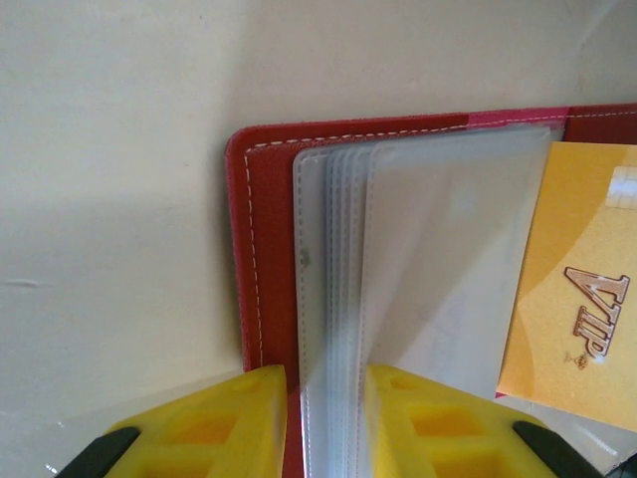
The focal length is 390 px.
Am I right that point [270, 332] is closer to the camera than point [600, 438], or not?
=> yes
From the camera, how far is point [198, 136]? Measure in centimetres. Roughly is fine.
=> 7
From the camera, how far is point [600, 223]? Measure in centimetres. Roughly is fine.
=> 11
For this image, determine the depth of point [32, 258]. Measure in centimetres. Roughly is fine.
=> 6
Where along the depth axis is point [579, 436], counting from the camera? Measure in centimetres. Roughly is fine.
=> 22
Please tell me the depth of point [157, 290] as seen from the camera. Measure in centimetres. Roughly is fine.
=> 8
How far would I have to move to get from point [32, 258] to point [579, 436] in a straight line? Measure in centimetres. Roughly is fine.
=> 27
